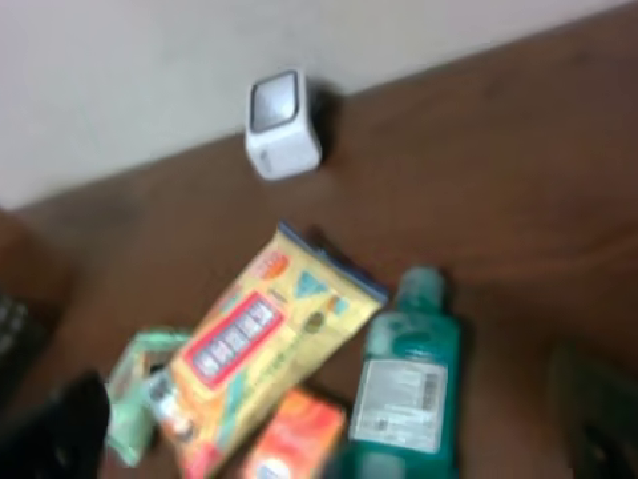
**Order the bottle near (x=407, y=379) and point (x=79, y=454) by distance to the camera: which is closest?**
Point (x=79, y=454), it seems.

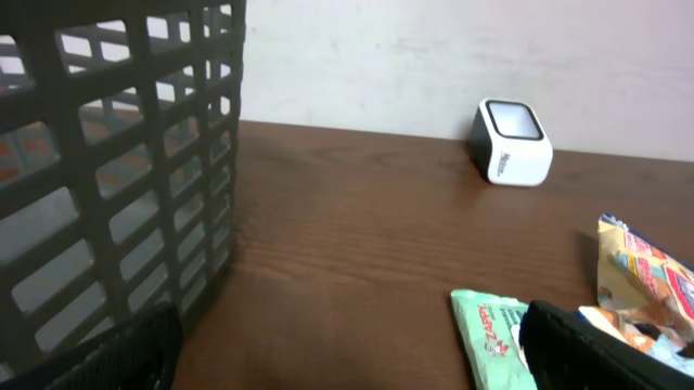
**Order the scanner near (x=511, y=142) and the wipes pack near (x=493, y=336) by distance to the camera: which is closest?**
The wipes pack, it seems.

